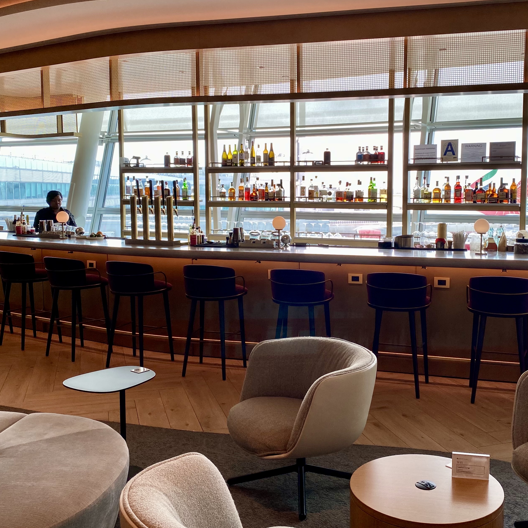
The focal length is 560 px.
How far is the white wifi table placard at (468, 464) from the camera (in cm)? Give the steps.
Edges: (451, 465), (489, 465)
True size: about 15.8 cm
Apparent size = 489 - 451 = 38 px
Depth = focal length * true size / apparent size = 560 * 15.8 / 38 = 232.8 cm
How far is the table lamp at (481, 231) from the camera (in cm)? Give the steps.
Edges: (487, 220), (478, 252)
True size: about 32.8 cm
Apparent size = sqrt((487 - 478)^2 + (252 - 220)^2) = 33 px
Depth = focal length * true size / apparent size = 560 * 32.8 / 33 = 556.6 cm
